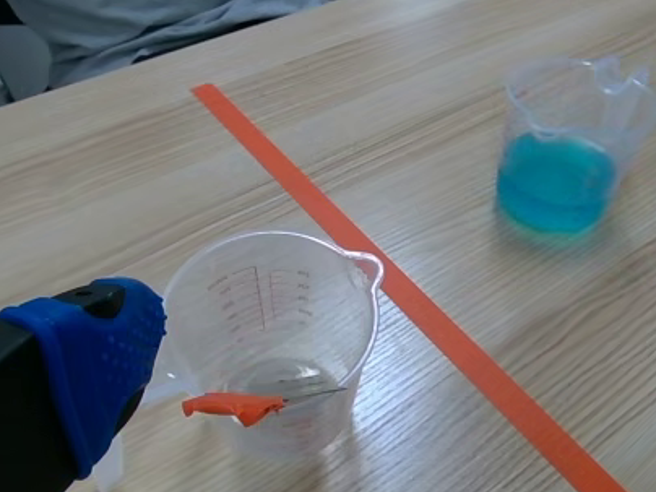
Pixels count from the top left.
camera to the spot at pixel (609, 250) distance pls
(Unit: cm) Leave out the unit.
41.5

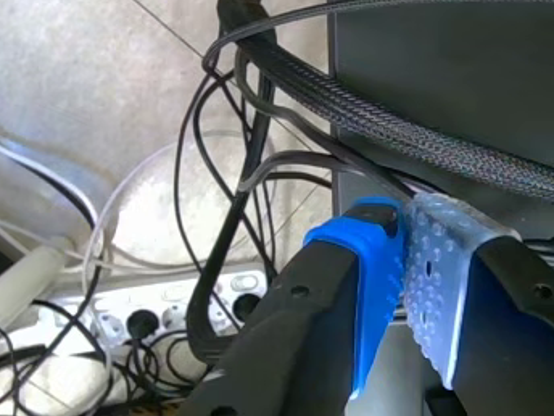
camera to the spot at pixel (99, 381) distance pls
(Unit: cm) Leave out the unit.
83.8

